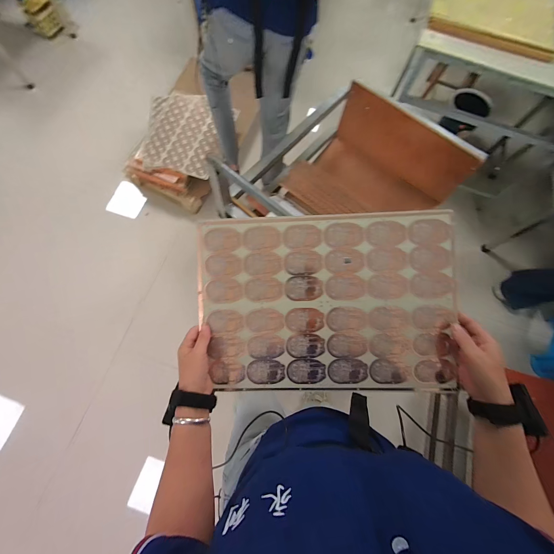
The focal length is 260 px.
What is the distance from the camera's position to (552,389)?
1009mm

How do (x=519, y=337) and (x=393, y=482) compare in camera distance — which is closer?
(x=393, y=482)

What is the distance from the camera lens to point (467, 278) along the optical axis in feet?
5.136

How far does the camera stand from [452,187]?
1.083m

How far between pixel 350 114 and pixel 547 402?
4.568 feet

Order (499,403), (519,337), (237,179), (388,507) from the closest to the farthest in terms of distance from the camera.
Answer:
(388,507), (499,403), (237,179), (519,337)

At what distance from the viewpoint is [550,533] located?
12.83 inches

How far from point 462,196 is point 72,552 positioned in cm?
268.1

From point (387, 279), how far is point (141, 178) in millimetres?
1475

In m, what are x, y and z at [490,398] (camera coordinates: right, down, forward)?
(0.309, 0.176, 0.381)

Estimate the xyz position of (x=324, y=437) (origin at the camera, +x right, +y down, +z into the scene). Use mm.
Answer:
(74, 250, 410)

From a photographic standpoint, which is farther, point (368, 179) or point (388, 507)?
point (368, 179)

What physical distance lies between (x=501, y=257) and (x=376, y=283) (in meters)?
1.674

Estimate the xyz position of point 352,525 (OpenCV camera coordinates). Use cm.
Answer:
(6.6, 21.9, 23.2)

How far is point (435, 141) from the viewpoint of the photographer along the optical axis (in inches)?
38.13

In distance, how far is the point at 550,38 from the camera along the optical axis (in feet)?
3.827

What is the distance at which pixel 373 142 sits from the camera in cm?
111.7

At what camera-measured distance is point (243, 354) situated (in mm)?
469

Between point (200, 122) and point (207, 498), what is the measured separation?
5.212ft

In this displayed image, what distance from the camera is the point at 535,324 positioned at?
1344 mm

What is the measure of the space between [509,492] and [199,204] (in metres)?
1.539

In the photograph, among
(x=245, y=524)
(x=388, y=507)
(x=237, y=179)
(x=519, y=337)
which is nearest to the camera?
(x=245, y=524)

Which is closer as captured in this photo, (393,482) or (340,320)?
(393,482)
